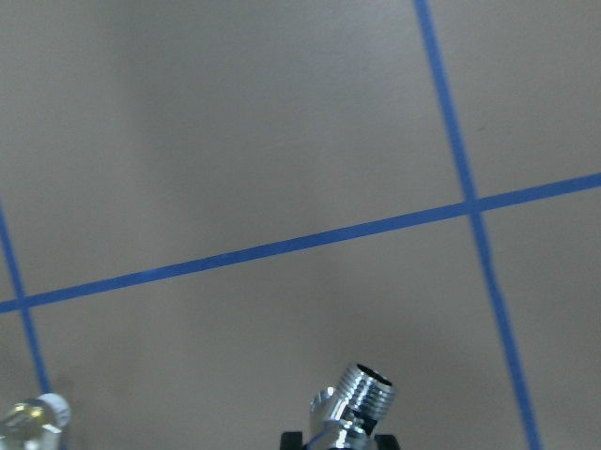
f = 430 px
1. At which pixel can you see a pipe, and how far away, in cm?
x=358, y=403, 13.3 cm
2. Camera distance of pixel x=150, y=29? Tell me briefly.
Roughly 36.2 cm from the viewpoint.
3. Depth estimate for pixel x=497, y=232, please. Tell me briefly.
Approximately 32.9 cm.
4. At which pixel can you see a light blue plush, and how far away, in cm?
I can't find the light blue plush in this picture.
